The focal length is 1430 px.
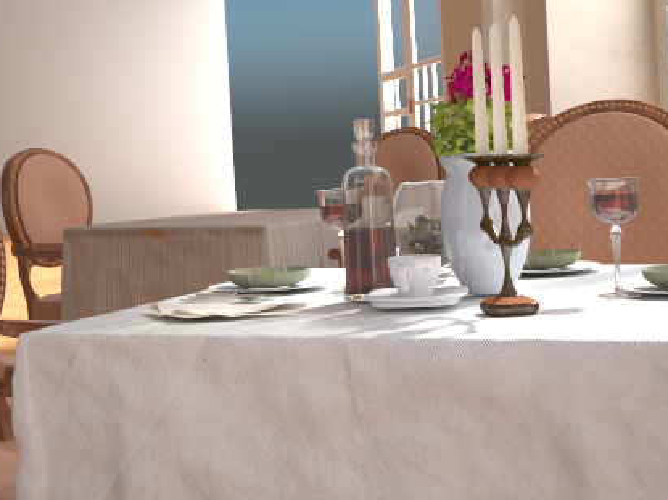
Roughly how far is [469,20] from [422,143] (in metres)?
0.46

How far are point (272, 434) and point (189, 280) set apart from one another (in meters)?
2.45

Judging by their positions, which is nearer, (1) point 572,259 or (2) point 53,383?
(2) point 53,383

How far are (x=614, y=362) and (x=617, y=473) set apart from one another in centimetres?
10

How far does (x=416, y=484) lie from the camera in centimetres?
144

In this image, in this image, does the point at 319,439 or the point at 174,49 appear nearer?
the point at 319,439

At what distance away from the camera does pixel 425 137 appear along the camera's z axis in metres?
4.99

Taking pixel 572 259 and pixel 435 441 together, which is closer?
pixel 435 441

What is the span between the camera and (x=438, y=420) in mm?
1427

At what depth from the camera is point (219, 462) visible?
1.52 metres

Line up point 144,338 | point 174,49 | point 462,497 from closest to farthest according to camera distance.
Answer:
1. point 462,497
2. point 144,338
3. point 174,49

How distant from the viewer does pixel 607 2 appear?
15.3ft

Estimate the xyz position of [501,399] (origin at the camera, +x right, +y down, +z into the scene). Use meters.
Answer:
(0.16, 0.14, 1.39)

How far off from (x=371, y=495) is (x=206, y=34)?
17.8m

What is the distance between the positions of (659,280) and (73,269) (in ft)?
9.09

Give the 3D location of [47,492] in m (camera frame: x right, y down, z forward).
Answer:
(-0.33, 0.28, 1.63)

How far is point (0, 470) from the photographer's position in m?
2.05

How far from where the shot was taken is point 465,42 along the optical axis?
503cm

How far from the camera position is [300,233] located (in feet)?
12.7

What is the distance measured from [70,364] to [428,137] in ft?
11.4

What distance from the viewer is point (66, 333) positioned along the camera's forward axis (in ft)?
5.27

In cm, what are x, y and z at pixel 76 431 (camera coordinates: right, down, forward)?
(-29, 21, 160)

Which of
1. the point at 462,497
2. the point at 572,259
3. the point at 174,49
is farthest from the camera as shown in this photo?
the point at 174,49
